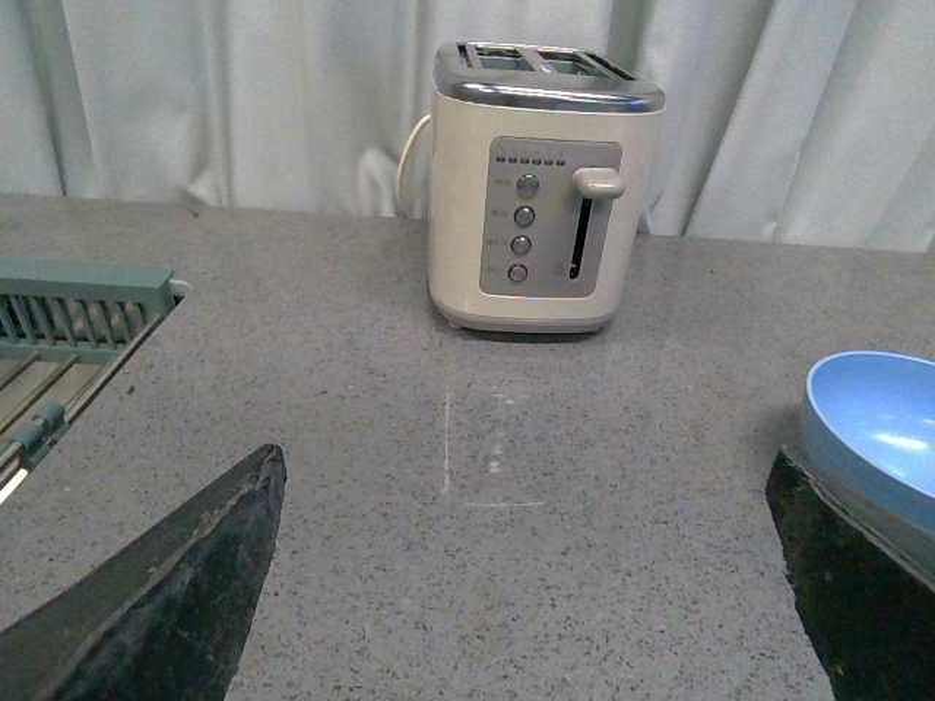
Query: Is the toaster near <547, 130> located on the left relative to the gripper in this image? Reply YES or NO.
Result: NO.
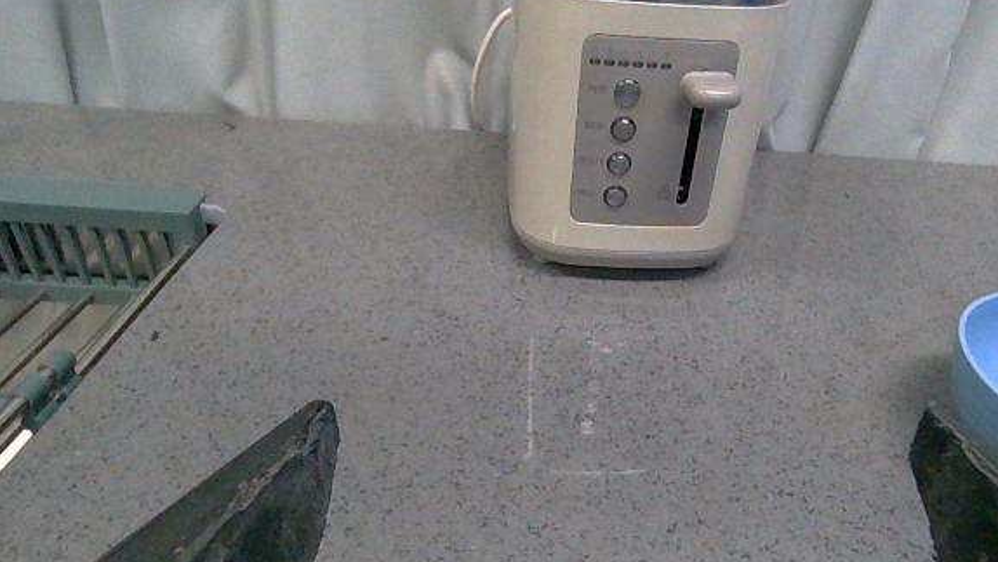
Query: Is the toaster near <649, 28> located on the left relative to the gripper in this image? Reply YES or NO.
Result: NO.
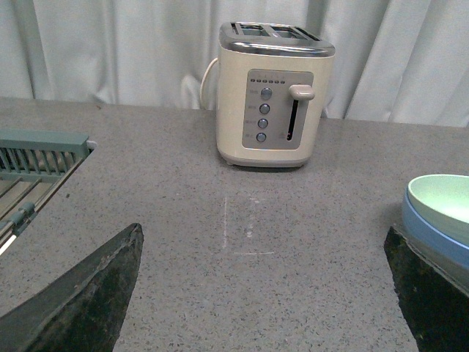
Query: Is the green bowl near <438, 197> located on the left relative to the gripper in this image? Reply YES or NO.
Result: NO.
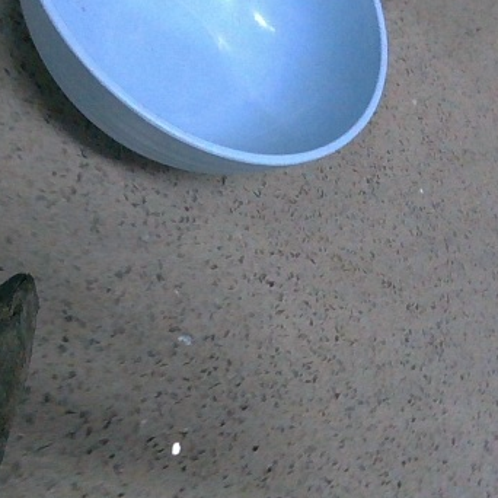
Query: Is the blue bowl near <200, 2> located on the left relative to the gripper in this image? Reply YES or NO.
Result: YES.
